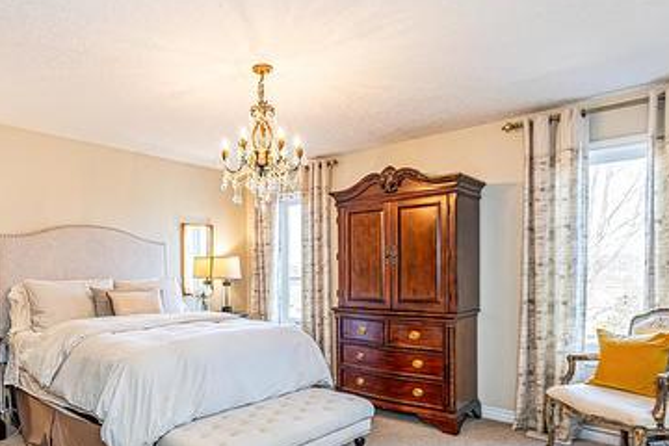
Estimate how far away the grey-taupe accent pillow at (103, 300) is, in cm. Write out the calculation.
Opposite edges: (99, 287), (104, 316)
True size ~ 25.2 cm
Size in the image = sqrt((104 - 99)**2 + (316 - 287)**2) = 29 px
Focal length ~ 490 px
Depth = focal length * true size / size in the image = 490 * 25.2 / 29 = 425.8 cm
